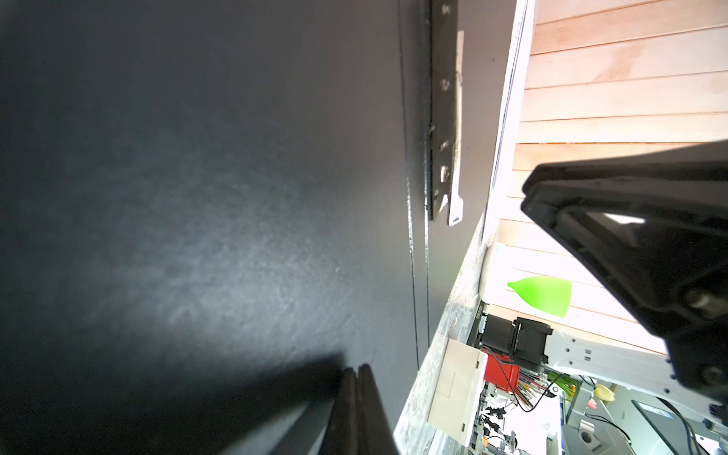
Operator: Which lies at the greater depth: the spot at pixel [656, 362] or the spot at pixel [259, 419]? Format: JSON
Robot: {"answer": "spot at pixel [656, 362]"}
Operator: Of the spot at pixel [439, 216] and the spot at pixel [533, 124], which lies nearer to the camera? Format: JSON
Robot: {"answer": "spot at pixel [439, 216]"}
Operator: Say the depth of the spot at pixel [593, 182]. In millimeters, please. Roughly is fine. Format: JSON
Robot: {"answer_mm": 102}
Operator: From where the camera sits, does the spot at pixel [345, 84] lie nearer than the spot at pixel [457, 400]? Format: JSON
Robot: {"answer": true}
